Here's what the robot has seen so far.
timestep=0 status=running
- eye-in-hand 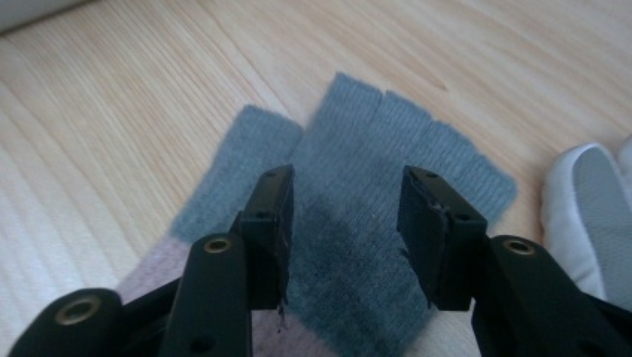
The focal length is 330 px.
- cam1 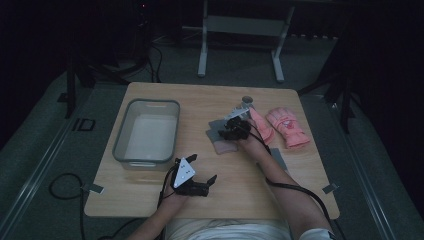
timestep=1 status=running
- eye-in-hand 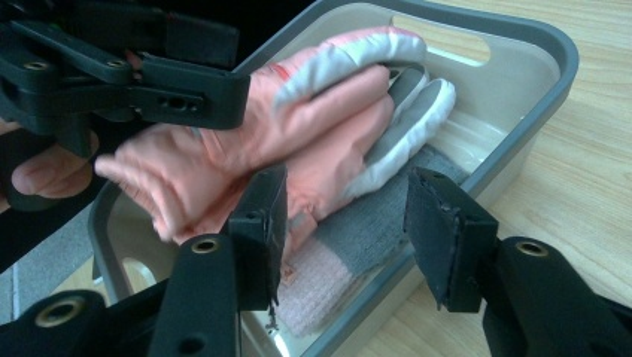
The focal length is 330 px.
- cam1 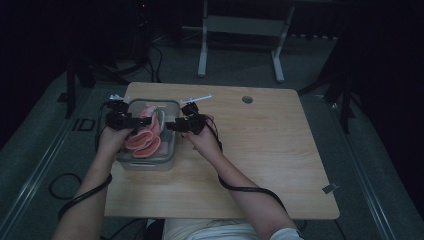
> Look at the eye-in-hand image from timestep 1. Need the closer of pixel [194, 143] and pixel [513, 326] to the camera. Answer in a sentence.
Pixel [513, 326] is in front.
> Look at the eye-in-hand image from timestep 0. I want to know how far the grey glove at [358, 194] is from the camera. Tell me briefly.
Somewhere near 11.8 cm.
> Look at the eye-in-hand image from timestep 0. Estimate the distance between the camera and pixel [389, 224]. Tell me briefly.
11.4 cm or so.
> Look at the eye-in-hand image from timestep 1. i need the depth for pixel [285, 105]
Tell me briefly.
Maybe 16.6 cm.
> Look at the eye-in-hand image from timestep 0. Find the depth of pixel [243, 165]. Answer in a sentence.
The camera is 13.2 cm from pixel [243, 165].
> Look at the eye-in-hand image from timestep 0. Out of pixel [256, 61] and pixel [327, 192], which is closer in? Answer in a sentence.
I'd say pixel [327, 192].
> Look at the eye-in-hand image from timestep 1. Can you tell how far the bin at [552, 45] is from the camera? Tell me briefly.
16.6 cm from the camera.
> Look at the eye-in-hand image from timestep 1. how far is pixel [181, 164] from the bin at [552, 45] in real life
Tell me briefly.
Roughly 19.5 cm.
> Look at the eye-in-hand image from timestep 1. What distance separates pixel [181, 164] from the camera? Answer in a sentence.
The depth is 14.9 cm.
